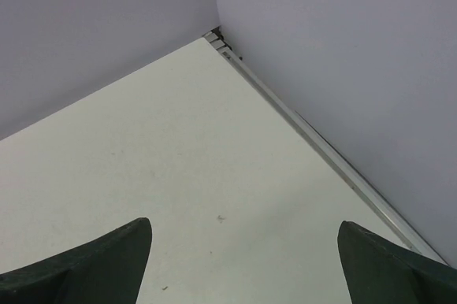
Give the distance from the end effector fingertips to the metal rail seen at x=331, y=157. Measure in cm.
Around 36cm, I'd say.
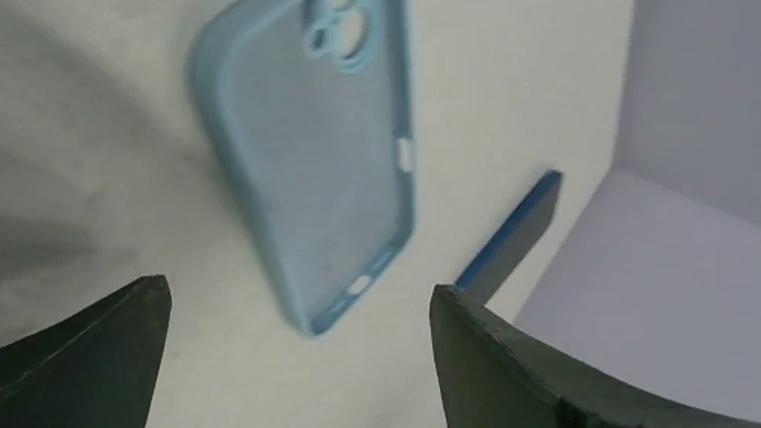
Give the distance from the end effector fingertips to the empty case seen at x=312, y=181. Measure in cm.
Around 7cm, I'd say.
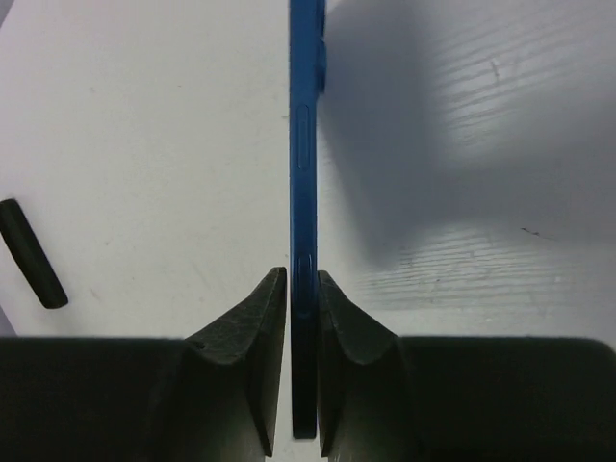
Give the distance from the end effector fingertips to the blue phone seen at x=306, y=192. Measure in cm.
Around 5cm, I'd say.
